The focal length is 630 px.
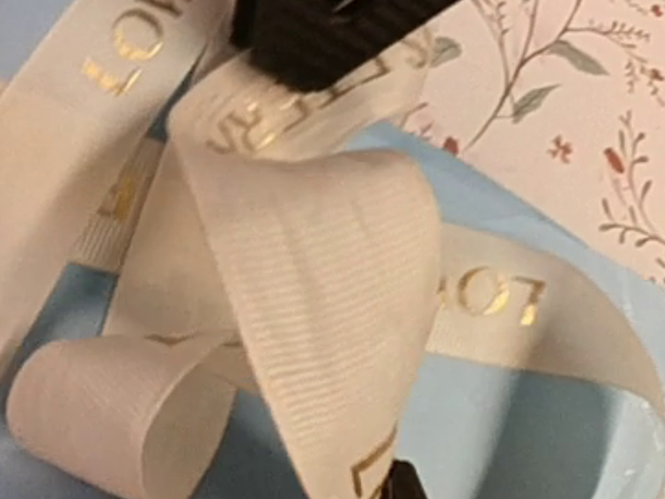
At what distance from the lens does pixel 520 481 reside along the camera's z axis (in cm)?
12.0

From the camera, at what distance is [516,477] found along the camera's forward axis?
0.395 ft

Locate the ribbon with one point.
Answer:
(321, 267)

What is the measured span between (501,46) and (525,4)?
29 mm

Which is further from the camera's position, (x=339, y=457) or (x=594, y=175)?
(x=594, y=175)

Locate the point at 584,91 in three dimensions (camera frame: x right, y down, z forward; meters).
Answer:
(0.095, -0.058, 0.217)

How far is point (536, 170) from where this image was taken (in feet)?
0.648

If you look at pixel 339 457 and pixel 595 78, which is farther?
pixel 595 78

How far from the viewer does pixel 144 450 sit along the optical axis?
0.084 metres

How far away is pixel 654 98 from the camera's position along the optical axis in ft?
0.759

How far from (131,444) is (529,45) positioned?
195mm

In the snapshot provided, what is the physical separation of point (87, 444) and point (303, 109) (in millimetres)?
72

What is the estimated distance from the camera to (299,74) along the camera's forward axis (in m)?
0.110

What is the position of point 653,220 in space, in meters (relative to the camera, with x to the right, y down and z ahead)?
(0.117, -0.008, 0.209)

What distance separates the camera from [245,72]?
0.111 m

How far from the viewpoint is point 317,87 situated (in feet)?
0.369

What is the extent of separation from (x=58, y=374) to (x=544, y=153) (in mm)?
166
